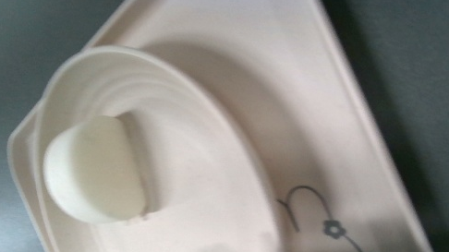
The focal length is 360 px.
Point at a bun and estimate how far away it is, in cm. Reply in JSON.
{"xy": [92, 169], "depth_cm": 19.4}
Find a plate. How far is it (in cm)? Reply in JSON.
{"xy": [212, 215], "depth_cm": 19.9}
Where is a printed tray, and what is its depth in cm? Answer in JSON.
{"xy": [332, 141], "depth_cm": 15.2}
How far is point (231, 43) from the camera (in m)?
0.167
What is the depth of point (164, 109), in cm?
19.7
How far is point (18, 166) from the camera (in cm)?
30.9
